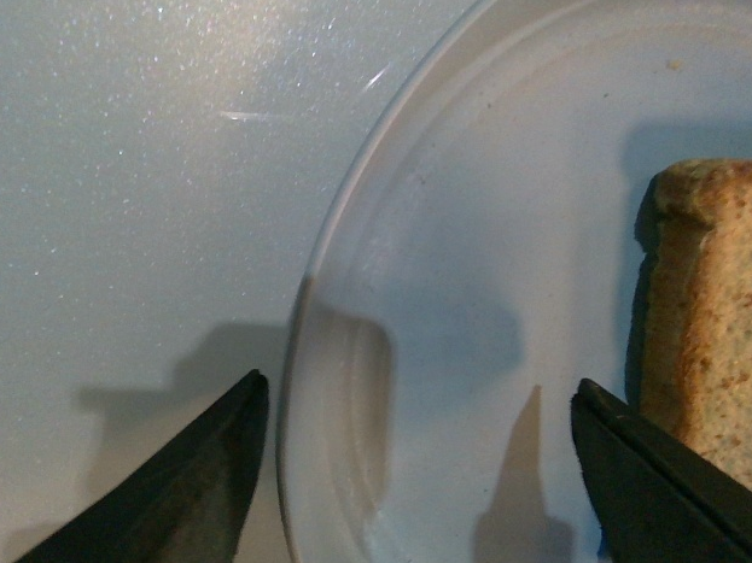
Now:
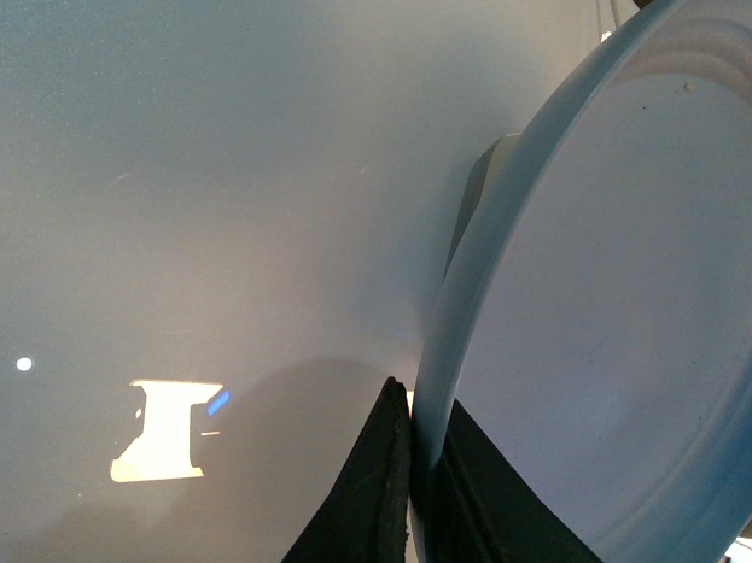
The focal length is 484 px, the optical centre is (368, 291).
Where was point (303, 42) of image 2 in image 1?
out of view
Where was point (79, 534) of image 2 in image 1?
out of view
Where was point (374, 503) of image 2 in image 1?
on the gripper
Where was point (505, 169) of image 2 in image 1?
moved
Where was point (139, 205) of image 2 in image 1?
out of view
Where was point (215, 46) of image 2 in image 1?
out of view
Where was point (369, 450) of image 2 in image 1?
on the gripper
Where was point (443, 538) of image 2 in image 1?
on the gripper
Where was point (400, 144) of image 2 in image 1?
out of view
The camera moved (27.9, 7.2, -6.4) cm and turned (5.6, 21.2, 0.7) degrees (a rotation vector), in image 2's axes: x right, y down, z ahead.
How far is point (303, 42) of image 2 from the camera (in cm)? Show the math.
In image 1: out of view, so can't triangulate
Estimated depth ≈ 34.4 cm
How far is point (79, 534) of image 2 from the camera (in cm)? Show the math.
In image 1: out of view, so can't triangulate
Estimated depth ≈ 27.7 cm
